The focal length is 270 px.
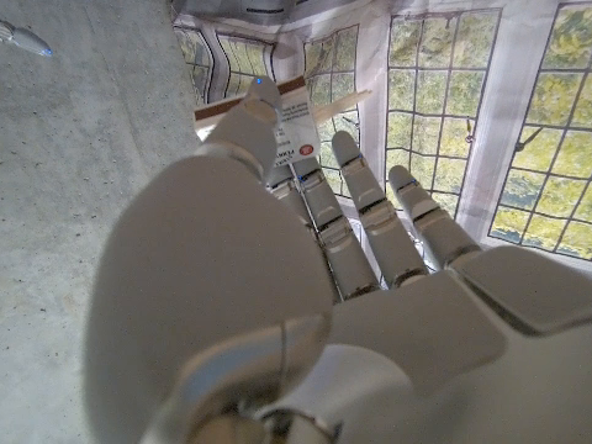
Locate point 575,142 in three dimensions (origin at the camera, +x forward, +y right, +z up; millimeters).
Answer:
(361, 413, 109)

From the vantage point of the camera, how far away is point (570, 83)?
1.132ft

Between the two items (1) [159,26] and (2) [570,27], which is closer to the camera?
(2) [570,27]

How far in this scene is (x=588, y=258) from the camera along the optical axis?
41.8 cm

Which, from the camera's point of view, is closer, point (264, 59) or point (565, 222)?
point (565, 222)

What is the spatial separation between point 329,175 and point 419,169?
0.755ft

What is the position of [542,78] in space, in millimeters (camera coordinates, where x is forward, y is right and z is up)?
(360, 356, 191)

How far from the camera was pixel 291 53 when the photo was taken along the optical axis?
2.125 feet

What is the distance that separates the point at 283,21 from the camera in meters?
0.636

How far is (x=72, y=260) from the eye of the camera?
0.793m

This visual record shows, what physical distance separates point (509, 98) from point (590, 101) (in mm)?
97

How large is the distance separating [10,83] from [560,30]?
1.013m

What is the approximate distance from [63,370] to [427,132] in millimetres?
1074

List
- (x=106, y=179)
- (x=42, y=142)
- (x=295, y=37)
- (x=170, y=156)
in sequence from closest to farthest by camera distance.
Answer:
(x=295, y=37), (x=42, y=142), (x=106, y=179), (x=170, y=156)

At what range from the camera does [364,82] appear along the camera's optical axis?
0.506 m

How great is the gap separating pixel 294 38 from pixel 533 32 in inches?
17.96

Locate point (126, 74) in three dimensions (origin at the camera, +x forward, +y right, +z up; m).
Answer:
(0.815, -0.453, 0.367)

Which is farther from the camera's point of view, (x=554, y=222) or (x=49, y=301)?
(x=49, y=301)

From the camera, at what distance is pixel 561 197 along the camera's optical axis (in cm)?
40.2

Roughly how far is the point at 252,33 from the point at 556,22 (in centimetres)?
59.8

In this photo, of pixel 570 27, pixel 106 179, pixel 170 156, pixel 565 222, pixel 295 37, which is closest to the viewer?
pixel 570 27

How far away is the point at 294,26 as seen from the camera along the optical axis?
0.617 m

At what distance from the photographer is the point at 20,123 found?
2.253 ft
